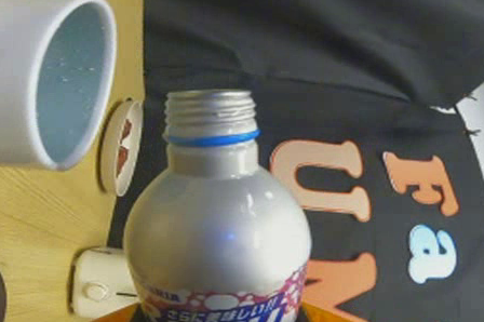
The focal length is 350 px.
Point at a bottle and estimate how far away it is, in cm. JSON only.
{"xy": [215, 242], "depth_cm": 9.8}
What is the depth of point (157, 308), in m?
0.111
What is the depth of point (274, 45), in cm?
86.4
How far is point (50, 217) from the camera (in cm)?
37.4
